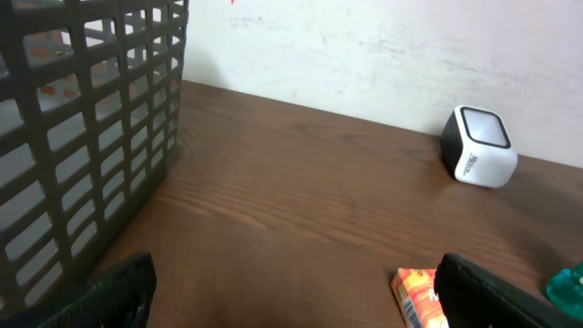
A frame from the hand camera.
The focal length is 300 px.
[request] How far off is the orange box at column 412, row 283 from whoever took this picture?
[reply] 259 mm
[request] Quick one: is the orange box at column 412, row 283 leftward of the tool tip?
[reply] no
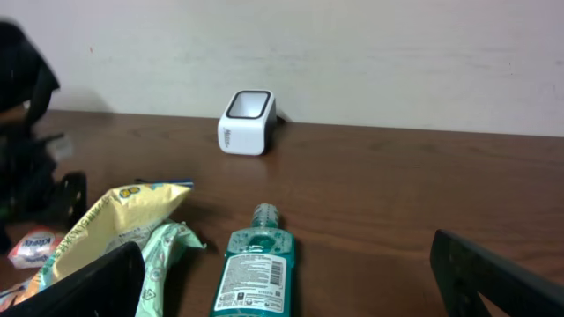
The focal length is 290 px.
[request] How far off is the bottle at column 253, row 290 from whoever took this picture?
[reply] 238 mm
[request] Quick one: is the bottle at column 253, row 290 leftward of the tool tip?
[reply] yes
